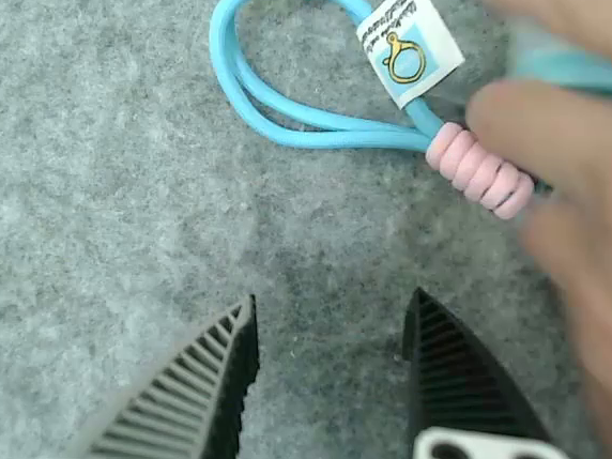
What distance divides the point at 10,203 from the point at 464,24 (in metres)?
0.17

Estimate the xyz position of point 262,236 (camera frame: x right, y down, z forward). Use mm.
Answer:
(-14, 2, 158)

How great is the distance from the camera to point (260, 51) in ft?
0.55

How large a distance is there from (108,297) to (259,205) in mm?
60

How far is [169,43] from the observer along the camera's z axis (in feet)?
0.58

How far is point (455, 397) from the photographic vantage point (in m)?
0.08

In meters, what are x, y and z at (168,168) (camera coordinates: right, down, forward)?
(-0.048, -0.021, 0.169)

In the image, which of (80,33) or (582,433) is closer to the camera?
(582,433)

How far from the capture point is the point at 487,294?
0.14m

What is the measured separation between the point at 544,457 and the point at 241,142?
0.420 ft

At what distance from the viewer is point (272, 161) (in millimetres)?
162

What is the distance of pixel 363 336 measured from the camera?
0.484 ft

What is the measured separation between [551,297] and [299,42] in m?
0.12

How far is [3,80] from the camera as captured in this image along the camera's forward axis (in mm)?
182

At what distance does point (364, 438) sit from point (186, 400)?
0.218ft

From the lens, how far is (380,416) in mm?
142

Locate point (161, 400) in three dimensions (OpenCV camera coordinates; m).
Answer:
(-0.029, 0.034, 0.096)

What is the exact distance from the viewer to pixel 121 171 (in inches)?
6.75

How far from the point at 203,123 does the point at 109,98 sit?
0.123ft
